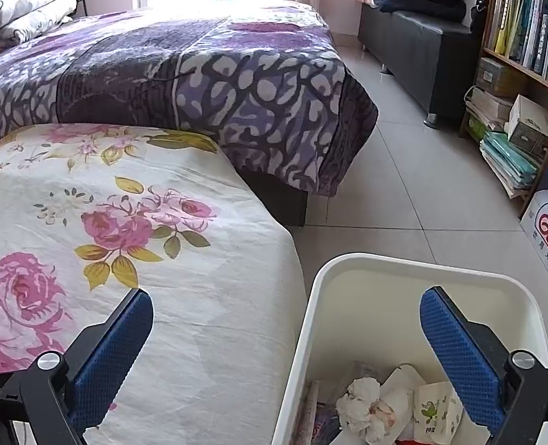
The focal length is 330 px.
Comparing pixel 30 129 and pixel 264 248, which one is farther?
pixel 30 129

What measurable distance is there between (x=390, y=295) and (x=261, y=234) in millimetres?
139

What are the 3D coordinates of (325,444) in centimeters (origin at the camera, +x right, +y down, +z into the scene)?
(5.6, 25.7, 31.6)

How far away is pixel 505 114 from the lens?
0.817 meters

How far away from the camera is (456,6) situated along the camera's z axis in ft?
4.180

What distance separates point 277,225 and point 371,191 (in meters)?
0.543

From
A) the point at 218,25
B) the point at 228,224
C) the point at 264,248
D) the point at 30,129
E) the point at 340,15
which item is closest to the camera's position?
the point at 264,248

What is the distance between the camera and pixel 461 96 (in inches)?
39.35

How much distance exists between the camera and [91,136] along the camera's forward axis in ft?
1.508

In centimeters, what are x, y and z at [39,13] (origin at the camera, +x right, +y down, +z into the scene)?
(-130.5, -110.0, 118.5)

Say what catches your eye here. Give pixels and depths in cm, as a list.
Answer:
- bed (181,76): 49.6 cm
- crumpled tissue (360,402): 32.4 cm
- white bin (422,278): 28.1 cm

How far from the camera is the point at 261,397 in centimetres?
20.0

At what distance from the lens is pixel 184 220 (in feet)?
1.061

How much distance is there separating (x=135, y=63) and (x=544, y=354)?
690mm

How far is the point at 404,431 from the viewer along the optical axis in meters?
0.342

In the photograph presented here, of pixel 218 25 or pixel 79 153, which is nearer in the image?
pixel 79 153

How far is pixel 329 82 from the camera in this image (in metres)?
0.498

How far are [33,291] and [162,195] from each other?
7.03 inches
